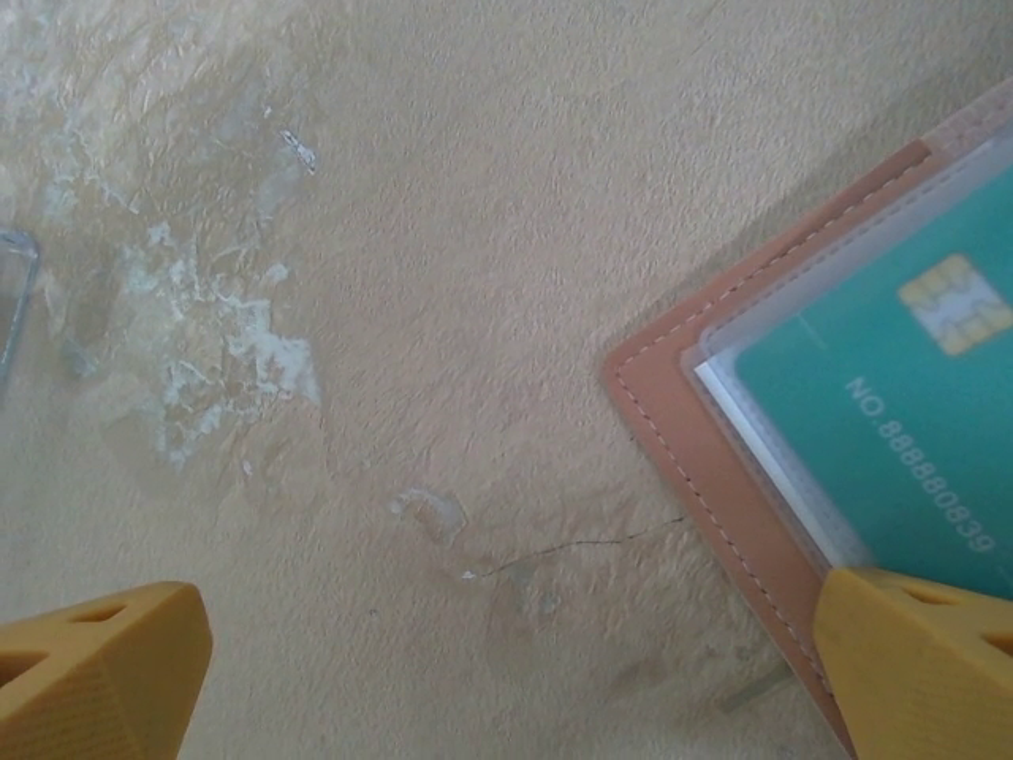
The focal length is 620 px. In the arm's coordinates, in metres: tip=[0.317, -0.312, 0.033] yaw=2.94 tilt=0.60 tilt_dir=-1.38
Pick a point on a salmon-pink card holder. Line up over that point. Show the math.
Salmon-pink card holder: at (705, 475)
Where the gripper would land: (527, 577)
Gap right in the image ≈ 0.030 m
Gap up in the image ≈ 0.018 m
Image right, in the arm's axes = (cos(yaw), sin(yaw)) = (cos(2.94), sin(2.94)) = (-0.980, 0.200)
Image up, in the arm's axes = (-sin(yaw), cos(yaw)) = (-0.200, -0.980)
Move = gap right * image right + gap up * image up = 0.030 * (-0.980, 0.200) + 0.018 * (-0.200, -0.980) = (-0.033, -0.012) m
Target = tip + move = (0.317, -0.312) + (-0.033, -0.012) = (0.284, -0.324) m
Distance to move = sqrt((-0.033)^2 + (-0.012)^2) = 0.035 m
Lined up to begin with (within 0.02 m)? 0.035 >= 0.02, so no
